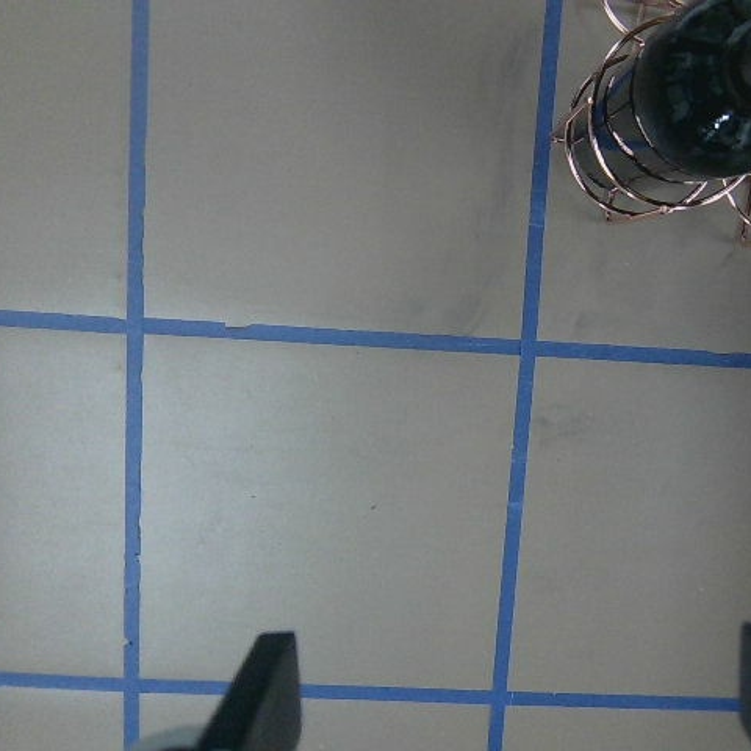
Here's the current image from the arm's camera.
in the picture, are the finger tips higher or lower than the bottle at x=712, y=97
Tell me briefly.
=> The finger tips are lower in the picture.
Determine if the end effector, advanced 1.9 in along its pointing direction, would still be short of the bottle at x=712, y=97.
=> yes
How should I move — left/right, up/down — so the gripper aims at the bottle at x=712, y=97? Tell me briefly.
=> 3.1 in right and 5.9 in up.
